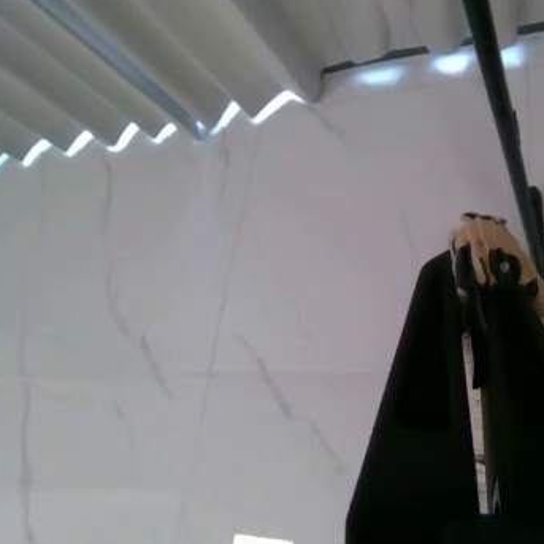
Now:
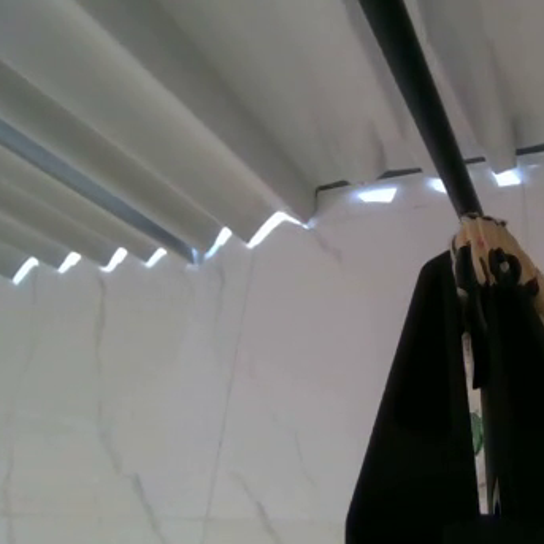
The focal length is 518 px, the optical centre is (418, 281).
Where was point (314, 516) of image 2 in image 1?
[313, 367]
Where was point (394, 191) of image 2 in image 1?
[398, 72]
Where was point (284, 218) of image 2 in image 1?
[291, 97]
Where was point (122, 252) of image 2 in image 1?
[132, 129]
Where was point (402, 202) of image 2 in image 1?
[406, 83]
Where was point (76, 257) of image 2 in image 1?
[86, 137]
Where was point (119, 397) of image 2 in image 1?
[127, 268]
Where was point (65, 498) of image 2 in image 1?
[77, 358]
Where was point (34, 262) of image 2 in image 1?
[44, 145]
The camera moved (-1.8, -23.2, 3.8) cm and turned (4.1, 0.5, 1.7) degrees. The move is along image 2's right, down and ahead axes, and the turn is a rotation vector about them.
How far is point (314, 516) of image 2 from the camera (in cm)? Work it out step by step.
Same point in image 1: (313, 367)
Lens distortion: small
Corrected for the turn = (313, 367) rotated by (-4.1, -0.5, -1.7) degrees = (310, 409)
Parallax in y = 409 − 516 = -107 px
Pixels from centre = 409 − 281 = 128 px
Depth = (focal length × move down − pixels from centre × move ahead) ÷ parallax = (518 × (-23.2) − 128 × 3.8) ÷ (-107) = (-12017.6 − 486.4) ÷ (-107) = -12504 ÷ (-107) = 116.9 cm
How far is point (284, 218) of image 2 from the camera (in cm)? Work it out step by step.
Same point in image 1: (291, 97)
Lens distortion: small
Corrected for the turn = (291, 97) rotated by (-4.1, -0.5, -1.7) degrees = (284, 141)
Parallax in y = 141 − 218 = -77 px
Pixels from centre = 141 − 281 = -140 px
Depth = (focal length × move down − pixels from centre × move ahead) ÷ parallax = (518 × (-23.2) − (-140) × 3.8) ÷ (-77) = (-12017.6 − (-532)) ÷ (-77) = -11485.6 ÷ (-77) = 149.2 cm
